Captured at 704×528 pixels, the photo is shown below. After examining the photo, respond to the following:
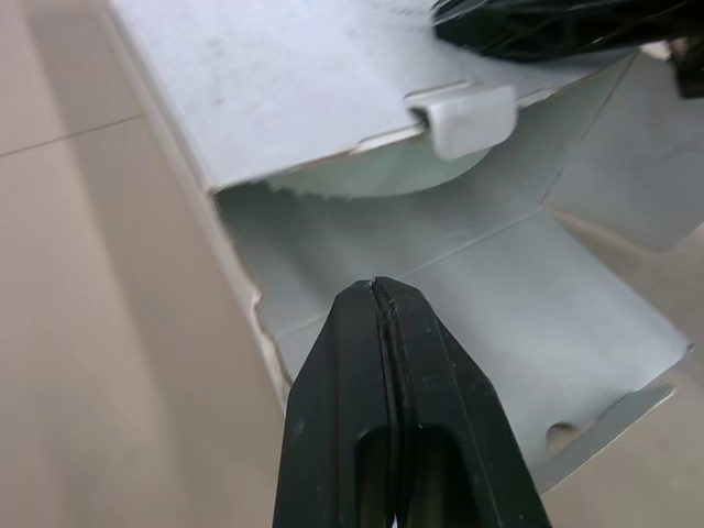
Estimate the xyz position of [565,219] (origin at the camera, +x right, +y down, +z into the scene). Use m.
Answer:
(0.101, -0.022, 0.207)

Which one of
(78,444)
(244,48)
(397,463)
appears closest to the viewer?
(397,463)

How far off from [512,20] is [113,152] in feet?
0.619

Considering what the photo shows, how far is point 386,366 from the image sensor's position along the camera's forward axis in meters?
0.065

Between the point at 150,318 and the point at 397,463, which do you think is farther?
the point at 150,318

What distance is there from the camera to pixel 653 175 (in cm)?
18.2

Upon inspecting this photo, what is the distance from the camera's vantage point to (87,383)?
148mm

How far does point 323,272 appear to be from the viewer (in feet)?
0.570

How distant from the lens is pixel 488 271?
0.186 metres

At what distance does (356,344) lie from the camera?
0.068 meters

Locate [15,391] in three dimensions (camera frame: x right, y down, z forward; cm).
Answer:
(-11.6, 4.3, 14.5)

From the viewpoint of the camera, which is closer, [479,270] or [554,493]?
[554,493]

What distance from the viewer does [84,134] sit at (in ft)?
0.719

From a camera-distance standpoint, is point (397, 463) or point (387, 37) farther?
point (387, 37)

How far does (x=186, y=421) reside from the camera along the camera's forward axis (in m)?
0.143

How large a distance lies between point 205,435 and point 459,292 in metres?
0.109

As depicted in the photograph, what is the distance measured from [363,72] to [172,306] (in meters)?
0.112

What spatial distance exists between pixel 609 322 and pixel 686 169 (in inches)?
2.73

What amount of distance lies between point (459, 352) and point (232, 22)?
0.111 m

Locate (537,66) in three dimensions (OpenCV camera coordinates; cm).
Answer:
(5.7, -6.2, 13.4)

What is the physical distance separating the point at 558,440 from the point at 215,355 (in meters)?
0.125

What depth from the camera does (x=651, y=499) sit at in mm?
139

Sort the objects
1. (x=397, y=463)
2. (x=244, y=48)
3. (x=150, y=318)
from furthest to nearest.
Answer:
(x=150, y=318) → (x=244, y=48) → (x=397, y=463)
